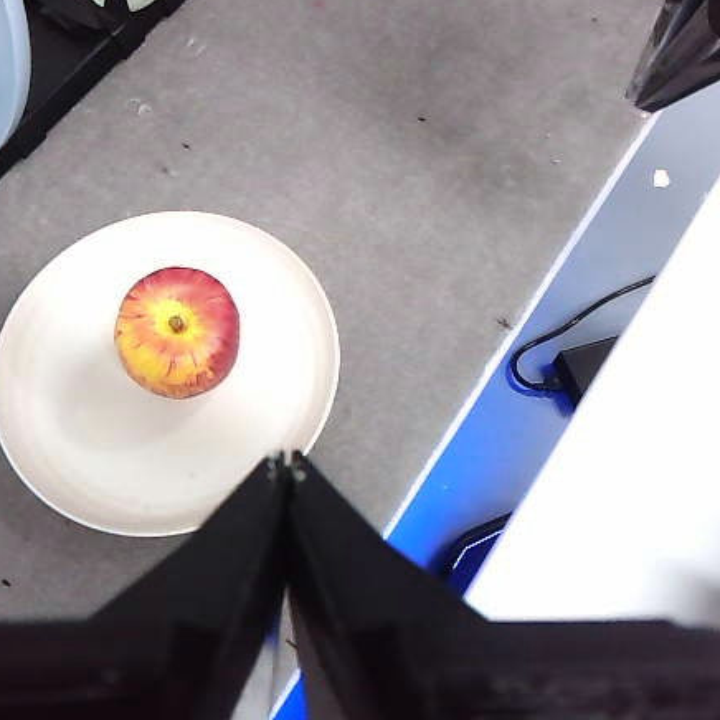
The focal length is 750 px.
[request] Is the width of the apple larger than 0.1 m? Format: JSON
[reply] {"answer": false}
[request] How must the plate at pixel 131,463 translate in the camera frame (left/right, up/down, forward/back) to arrive where the apple at pixel 179,316 is? Use m. Roughly is fine. Use signs: + is right and down and forward. Format: JSON
[reply] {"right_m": 0.03, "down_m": -0.08, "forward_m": -0.02}
